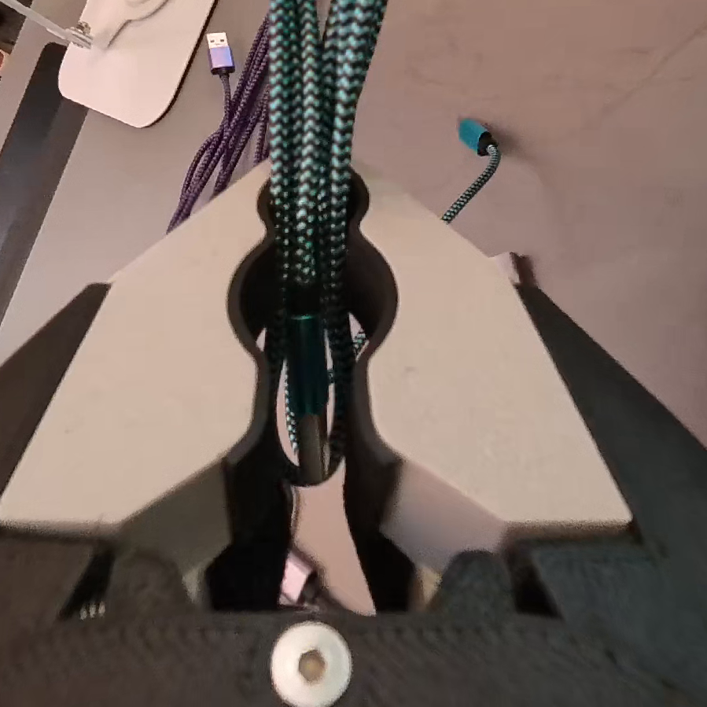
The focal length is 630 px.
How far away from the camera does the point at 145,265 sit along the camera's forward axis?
96 mm

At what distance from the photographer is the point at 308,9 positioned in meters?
0.10

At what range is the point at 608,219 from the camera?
0.23 meters

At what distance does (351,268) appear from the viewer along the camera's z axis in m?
0.11

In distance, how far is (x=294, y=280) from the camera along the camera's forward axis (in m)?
0.11

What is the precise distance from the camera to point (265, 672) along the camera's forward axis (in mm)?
55

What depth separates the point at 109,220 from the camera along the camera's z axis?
41.2 centimetres

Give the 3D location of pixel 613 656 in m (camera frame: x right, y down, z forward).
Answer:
(0.020, 0.022, 0.057)

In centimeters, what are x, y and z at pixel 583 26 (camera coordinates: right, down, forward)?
(9.2, -13.3, 23.8)

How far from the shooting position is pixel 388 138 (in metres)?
0.29

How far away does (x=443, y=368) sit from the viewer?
8.3cm
